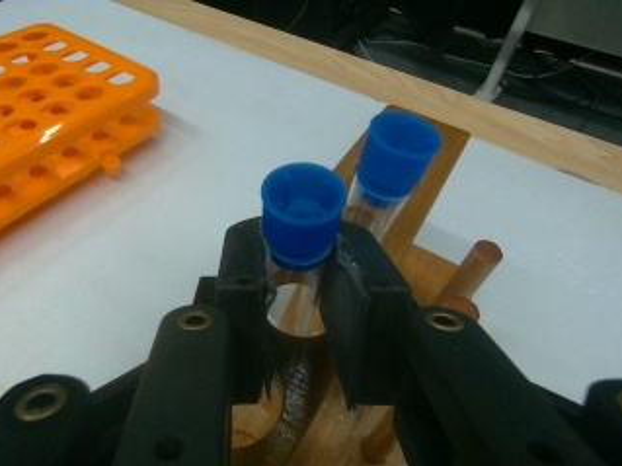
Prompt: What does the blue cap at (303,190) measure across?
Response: Roughly 0.013 m.

